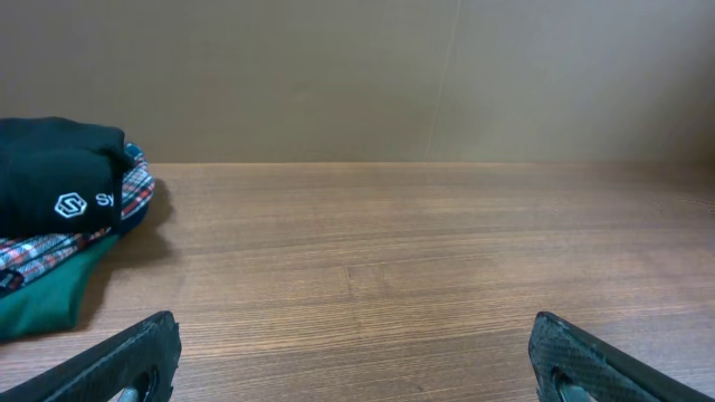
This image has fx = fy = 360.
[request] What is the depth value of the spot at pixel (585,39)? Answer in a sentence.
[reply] The depth at the spot at pixel (585,39) is 592 millimeters.
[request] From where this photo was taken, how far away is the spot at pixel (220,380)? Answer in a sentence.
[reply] The spot at pixel (220,380) is at a depth of 262 millimeters.
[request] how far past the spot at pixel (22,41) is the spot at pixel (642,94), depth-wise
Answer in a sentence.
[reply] Depth-wise, the spot at pixel (642,94) exceeds the spot at pixel (22,41) by 203 millimeters.
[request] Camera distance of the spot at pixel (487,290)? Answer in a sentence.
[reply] In this image, the depth of the spot at pixel (487,290) is roughly 370 millimeters.
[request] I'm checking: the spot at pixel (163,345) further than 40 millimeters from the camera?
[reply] Yes.
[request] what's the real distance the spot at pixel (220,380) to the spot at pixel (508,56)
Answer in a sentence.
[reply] The real-world distance between the spot at pixel (220,380) and the spot at pixel (508,56) is approximately 597 millimeters.
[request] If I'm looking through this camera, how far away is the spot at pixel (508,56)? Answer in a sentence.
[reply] The estimated depth of the spot at pixel (508,56) from the camera is 584 millimeters.
